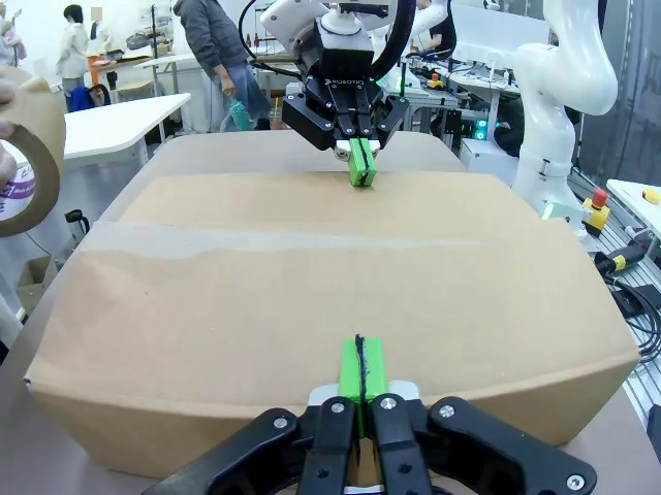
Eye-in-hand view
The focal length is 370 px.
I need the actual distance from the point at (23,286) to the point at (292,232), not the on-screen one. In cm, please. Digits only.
181.4
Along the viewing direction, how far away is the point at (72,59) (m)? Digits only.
2.974
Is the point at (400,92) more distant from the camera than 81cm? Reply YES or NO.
YES
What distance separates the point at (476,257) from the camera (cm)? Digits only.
23.3
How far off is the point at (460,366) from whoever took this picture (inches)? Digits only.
6.6
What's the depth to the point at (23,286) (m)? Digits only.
1.359
